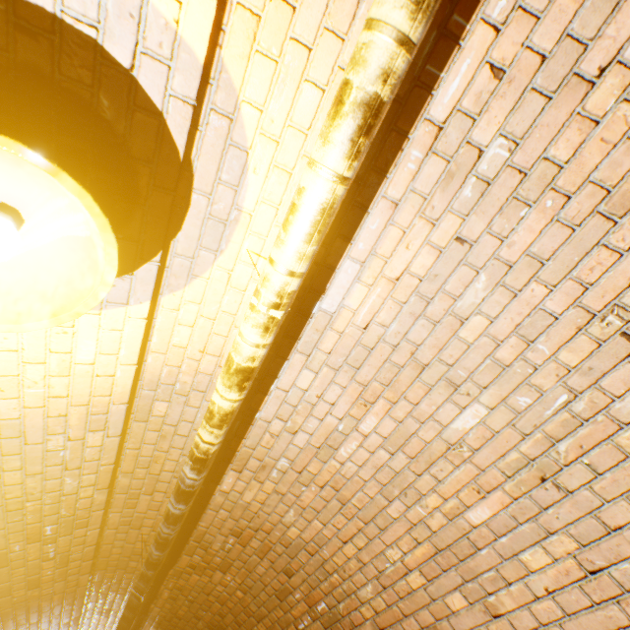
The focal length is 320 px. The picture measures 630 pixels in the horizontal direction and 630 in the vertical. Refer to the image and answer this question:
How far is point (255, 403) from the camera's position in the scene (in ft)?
6.63

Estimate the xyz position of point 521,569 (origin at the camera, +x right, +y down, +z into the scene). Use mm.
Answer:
(1059, 1306, 1617)

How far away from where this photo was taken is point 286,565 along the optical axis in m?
2.71

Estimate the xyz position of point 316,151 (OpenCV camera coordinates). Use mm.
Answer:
(4, -470, 902)

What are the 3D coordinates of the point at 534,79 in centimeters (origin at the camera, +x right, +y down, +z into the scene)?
(77, -83, 110)

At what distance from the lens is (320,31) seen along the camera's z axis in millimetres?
1074

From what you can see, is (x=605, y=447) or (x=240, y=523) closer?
(x=605, y=447)

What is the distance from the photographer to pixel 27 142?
0.95 metres

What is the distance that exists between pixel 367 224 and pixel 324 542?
93.5 inches

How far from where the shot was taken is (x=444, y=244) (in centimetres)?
140

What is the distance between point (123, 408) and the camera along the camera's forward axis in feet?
5.88

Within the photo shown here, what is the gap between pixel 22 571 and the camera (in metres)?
2.49

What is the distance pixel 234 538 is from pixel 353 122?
333cm

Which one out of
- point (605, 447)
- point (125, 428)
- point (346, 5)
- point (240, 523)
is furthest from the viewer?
point (240, 523)

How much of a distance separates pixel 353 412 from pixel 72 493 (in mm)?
1964

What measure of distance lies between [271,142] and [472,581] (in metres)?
2.50

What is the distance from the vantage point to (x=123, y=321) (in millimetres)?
1447

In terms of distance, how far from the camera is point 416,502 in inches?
75.5

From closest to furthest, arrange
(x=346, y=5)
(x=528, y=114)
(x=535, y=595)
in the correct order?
1. (x=346, y=5)
2. (x=528, y=114)
3. (x=535, y=595)

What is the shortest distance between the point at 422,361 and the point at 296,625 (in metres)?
2.94

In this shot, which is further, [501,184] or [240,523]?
[240,523]

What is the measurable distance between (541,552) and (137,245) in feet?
7.70
